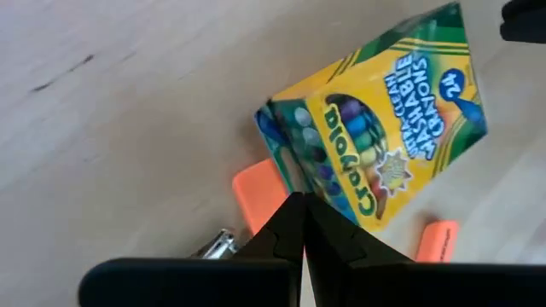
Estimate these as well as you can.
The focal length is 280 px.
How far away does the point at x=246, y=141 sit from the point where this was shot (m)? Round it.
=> 0.12 m
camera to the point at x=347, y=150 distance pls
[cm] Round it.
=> 11 cm
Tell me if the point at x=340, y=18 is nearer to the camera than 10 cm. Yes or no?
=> no
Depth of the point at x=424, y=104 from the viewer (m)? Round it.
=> 0.13 m
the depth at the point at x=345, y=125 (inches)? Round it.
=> 4 in
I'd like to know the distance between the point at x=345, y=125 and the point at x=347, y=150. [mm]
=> 10 mm
